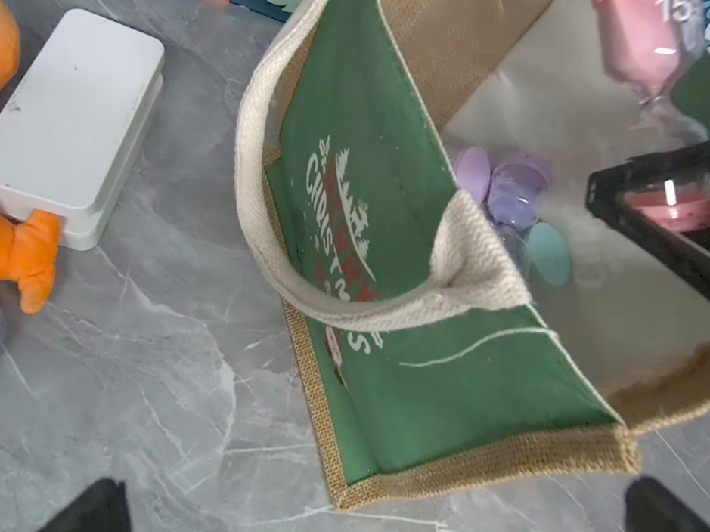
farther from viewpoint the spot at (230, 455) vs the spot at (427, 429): The spot at (230, 455).
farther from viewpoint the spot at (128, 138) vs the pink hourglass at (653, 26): The spot at (128, 138).
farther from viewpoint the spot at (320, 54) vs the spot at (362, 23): The spot at (320, 54).
